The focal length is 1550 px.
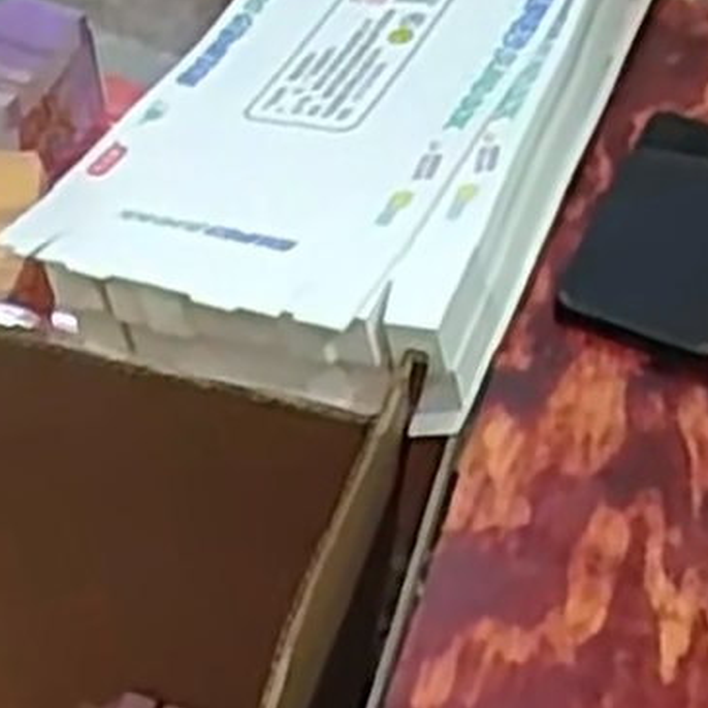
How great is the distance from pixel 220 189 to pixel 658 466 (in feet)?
0.76

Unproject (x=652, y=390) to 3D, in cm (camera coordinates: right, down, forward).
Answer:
(12.8, 1.6, 67.6)

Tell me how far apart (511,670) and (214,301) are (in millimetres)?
194

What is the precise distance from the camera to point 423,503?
0.63 m

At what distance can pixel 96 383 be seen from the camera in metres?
0.65

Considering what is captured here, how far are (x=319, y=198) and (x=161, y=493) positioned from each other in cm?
15.7

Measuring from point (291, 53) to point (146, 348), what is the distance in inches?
7.77

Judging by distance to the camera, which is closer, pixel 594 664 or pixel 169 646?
pixel 594 664

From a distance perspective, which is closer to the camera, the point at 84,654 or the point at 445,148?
the point at 445,148

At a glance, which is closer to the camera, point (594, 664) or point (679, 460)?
point (594, 664)

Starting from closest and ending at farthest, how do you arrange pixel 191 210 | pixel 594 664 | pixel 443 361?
pixel 594 664, pixel 443 361, pixel 191 210

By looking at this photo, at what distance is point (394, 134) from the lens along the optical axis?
2.381ft

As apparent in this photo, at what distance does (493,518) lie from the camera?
0.62 metres

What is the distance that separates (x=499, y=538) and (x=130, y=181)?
10.10 inches

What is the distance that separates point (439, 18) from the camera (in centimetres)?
80.1

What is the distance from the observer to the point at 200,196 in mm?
711

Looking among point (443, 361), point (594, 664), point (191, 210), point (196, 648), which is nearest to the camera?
point (594, 664)

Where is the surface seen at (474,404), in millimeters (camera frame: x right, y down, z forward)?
(50, 21, 656)

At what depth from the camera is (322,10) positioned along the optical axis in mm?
821

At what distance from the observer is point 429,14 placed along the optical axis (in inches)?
31.72

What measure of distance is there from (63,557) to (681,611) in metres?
0.36

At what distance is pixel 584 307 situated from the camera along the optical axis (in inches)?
27.62

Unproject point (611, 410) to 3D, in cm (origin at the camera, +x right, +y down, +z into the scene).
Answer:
(10.9, 2.4, 66.9)
